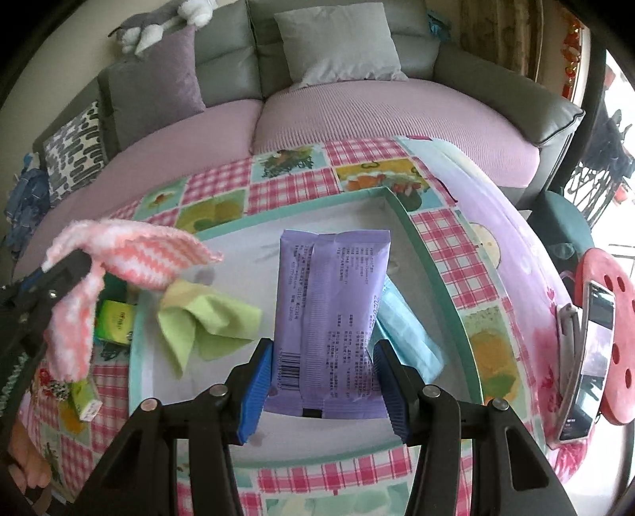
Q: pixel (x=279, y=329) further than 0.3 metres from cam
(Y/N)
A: N.
